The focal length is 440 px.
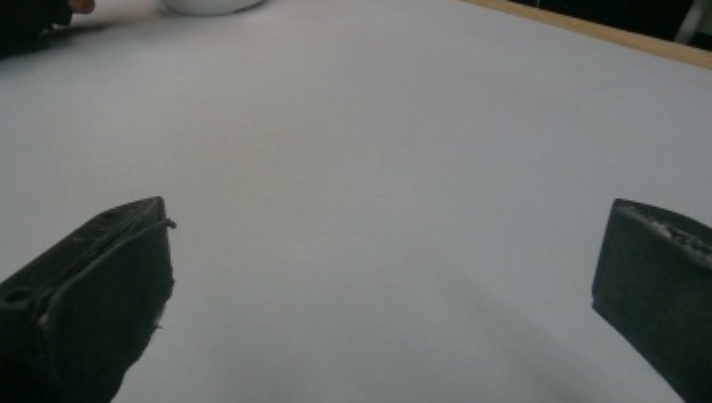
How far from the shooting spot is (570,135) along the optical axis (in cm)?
27.6

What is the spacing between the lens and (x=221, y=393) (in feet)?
0.501

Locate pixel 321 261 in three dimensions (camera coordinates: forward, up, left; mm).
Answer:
(198, -27, 16)

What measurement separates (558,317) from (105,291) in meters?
0.169

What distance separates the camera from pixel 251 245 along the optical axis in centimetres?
20.3

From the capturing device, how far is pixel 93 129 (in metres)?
0.271

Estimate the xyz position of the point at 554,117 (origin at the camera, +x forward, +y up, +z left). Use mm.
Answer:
(290, 55, -130)

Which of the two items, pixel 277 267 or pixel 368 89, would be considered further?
pixel 368 89

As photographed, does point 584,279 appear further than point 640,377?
Yes

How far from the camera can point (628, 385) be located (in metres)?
0.160

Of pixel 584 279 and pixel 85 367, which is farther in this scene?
pixel 584 279

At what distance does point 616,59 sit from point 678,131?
10.3cm

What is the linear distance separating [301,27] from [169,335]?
0.313 m

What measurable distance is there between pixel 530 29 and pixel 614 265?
368 mm

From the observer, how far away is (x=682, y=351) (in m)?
0.076

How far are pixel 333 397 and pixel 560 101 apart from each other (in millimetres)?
254

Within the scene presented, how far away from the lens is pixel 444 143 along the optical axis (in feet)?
0.874

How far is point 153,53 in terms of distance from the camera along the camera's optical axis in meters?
0.353

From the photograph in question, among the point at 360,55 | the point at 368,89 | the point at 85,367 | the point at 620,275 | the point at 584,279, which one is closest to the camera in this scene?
the point at 85,367

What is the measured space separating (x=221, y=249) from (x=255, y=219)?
2.3cm

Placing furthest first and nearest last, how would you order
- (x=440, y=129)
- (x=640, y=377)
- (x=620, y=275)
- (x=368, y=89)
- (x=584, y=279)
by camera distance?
1. (x=368, y=89)
2. (x=440, y=129)
3. (x=584, y=279)
4. (x=640, y=377)
5. (x=620, y=275)

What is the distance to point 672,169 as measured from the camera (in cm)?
25.2

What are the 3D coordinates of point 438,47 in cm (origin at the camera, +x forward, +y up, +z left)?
(36.7, 13.0, -6.9)
